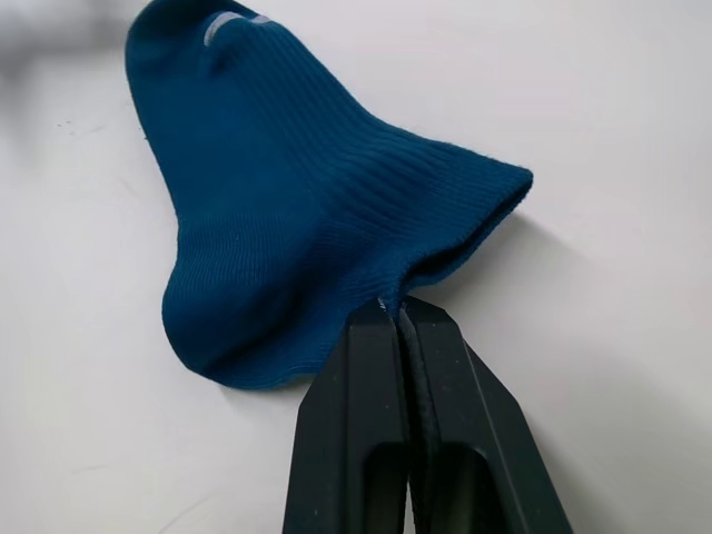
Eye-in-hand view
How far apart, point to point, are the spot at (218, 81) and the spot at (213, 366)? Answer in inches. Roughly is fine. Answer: about 4in
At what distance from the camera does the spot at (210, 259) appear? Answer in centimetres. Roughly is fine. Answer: about 12cm
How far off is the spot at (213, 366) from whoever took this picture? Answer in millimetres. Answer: about 117mm
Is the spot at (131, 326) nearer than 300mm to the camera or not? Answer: yes
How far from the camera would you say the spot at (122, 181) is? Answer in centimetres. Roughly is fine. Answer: about 18cm
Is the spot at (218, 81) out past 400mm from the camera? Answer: no
